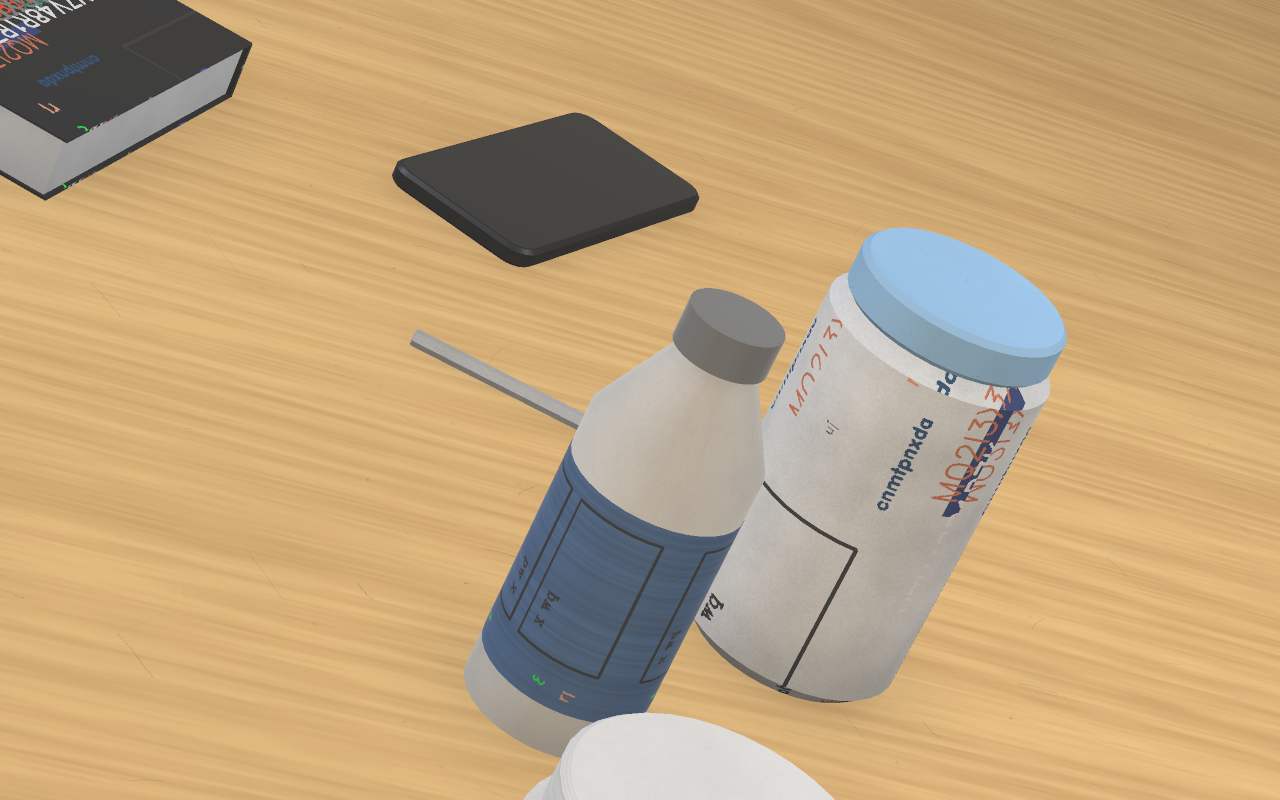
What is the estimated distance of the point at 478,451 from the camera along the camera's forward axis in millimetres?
1139

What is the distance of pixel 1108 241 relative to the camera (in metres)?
1.550

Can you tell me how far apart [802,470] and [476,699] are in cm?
13.0

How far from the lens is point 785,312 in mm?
1337

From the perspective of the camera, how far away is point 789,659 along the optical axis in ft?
3.522

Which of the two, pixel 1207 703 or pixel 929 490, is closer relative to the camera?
pixel 929 490

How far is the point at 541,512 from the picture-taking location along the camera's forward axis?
990mm

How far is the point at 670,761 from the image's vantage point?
0.746 metres

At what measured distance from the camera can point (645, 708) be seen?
1010 millimetres

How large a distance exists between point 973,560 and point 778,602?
0.566ft

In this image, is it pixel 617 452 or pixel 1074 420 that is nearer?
pixel 617 452

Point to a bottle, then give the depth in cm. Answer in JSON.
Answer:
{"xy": [630, 531], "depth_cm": 96.5}

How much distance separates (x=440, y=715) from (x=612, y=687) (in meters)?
0.052

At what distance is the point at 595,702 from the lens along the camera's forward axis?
3.256 ft

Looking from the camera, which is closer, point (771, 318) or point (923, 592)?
point (771, 318)

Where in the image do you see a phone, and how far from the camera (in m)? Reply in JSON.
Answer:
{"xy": [545, 188], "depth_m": 1.323}

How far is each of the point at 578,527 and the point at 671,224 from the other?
40.8cm

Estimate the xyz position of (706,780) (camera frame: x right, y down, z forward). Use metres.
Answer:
(0.015, 0.085, 0.746)

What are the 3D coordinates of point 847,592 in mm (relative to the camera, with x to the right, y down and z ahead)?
(66, 61, 1061)
